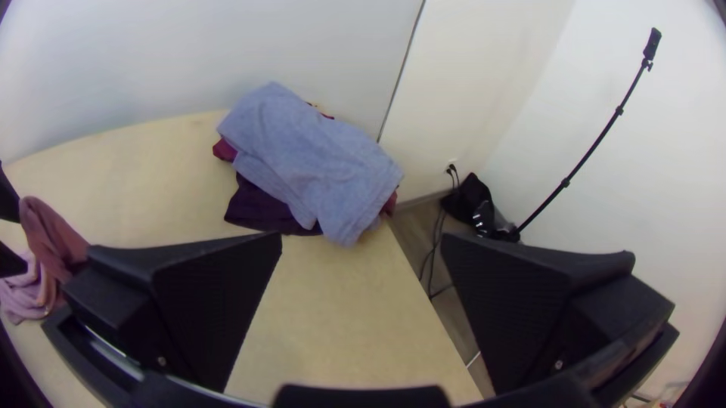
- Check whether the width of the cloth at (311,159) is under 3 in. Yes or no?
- no
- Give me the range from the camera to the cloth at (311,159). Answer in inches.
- roughly 13.9 in
